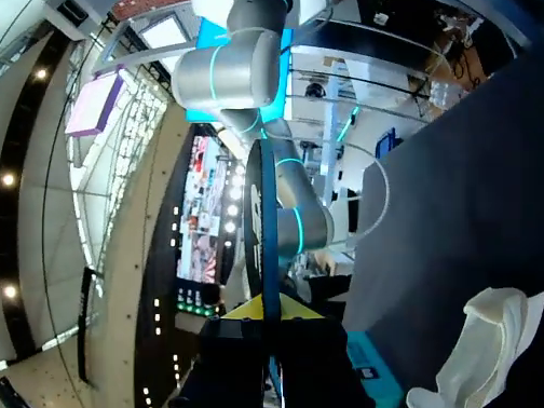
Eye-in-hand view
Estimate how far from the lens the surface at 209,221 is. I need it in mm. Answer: about 6711 millimetres
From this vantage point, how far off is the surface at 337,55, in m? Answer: about 1.520 metres
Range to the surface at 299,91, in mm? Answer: about 3616 millimetres
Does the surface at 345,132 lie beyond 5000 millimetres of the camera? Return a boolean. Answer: false
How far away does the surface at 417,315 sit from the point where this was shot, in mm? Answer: about 397 millimetres
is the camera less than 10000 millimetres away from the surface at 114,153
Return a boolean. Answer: true
